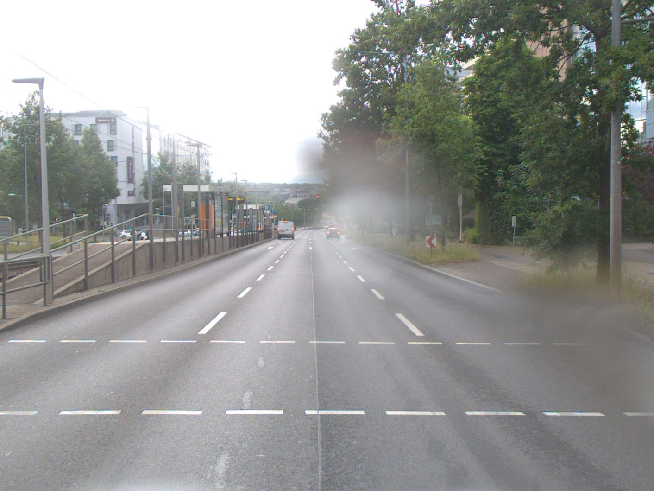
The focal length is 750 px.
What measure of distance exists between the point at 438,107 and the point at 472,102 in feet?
54.7

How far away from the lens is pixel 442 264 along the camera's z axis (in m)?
33.5

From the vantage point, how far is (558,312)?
1455 cm

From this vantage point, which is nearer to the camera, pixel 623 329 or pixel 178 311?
pixel 623 329

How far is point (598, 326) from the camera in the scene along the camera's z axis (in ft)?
40.9

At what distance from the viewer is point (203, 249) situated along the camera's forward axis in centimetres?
3624

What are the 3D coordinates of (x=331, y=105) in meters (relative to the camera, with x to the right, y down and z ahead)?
(0.27, -7.95, 44.40)

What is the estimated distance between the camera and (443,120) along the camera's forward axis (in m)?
37.5

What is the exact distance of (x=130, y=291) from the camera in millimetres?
18630

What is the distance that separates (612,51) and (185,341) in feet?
28.7

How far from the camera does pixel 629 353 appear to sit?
389 inches

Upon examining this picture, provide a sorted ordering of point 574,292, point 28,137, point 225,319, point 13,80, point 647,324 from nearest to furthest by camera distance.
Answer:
point 647,324 → point 225,319 → point 13,80 → point 574,292 → point 28,137

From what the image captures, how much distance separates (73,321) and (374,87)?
1303 inches

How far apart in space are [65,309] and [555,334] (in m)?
8.82

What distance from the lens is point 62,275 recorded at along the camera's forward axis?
59.0 feet

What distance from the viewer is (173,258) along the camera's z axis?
28.3 m

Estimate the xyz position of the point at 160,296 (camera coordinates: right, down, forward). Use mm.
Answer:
(-3889, 1122, 17462)

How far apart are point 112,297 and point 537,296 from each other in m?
9.51

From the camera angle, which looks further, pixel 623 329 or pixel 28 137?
pixel 28 137

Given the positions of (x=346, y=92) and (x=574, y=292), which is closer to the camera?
(x=574, y=292)

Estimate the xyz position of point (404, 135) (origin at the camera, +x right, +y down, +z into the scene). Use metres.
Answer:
(3.71, -5.02, 35.66)

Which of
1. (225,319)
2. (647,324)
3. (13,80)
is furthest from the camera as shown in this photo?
(13,80)

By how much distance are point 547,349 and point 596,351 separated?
2.03ft
